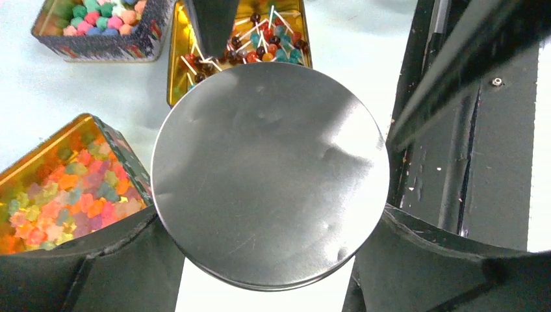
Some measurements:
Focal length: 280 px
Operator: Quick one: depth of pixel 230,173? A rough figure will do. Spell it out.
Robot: Nine centimetres
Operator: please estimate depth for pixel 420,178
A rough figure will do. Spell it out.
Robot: Thirty-one centimetres
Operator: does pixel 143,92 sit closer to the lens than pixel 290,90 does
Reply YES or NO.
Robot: NO
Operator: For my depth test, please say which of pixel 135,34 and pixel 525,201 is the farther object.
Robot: Pixel 135,34
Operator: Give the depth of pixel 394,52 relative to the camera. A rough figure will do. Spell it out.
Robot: Thirty-seven centimetres
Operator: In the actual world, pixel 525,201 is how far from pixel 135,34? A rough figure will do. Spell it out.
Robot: Forty-nine centimetres
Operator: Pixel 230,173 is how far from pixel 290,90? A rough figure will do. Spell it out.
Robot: Four centimetres
